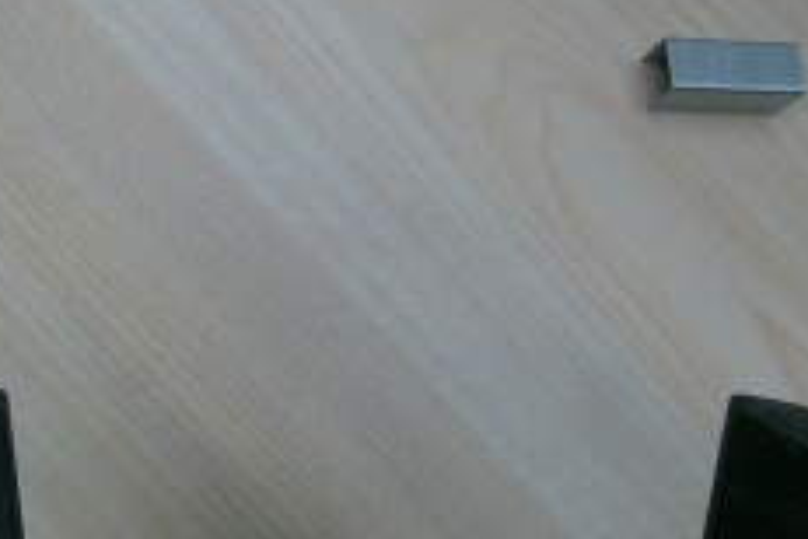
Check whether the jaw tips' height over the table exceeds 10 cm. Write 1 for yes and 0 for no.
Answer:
0
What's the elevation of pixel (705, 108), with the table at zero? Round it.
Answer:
0 cm
